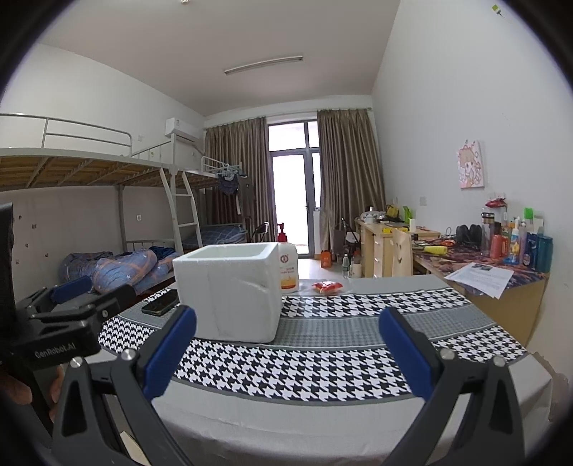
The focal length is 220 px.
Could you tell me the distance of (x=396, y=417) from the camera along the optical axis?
0.581ft

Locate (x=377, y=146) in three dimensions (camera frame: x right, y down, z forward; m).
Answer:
(1.634, -1.774, 3.461)

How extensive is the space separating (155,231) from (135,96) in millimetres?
2134

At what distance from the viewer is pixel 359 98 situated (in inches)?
131.83

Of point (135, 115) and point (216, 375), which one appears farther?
point (135, 115)

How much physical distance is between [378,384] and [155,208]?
3.482 m

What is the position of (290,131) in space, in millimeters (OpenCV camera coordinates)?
(55, -2172, 3849)

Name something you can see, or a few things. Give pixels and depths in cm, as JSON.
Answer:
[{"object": "pump bottle", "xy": [288, 267], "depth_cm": 60.2}, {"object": "small red soft pack", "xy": [327, 287], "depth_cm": 58.1}]

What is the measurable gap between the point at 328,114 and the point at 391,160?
152.0cm

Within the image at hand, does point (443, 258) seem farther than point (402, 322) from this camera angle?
Yes

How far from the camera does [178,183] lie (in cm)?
279.0

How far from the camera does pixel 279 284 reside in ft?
1.541

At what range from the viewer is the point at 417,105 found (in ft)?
5.244

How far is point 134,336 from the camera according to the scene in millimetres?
365

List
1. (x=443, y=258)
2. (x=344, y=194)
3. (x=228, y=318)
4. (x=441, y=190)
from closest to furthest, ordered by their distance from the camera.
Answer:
(x=228, y=318) → (x=443, y=258) → (x=441, y=190) → (x=344, y=194)

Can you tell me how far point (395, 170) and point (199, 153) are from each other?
359.7 cm

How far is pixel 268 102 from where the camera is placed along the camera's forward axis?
3.689 metres

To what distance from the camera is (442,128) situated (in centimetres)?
126.1
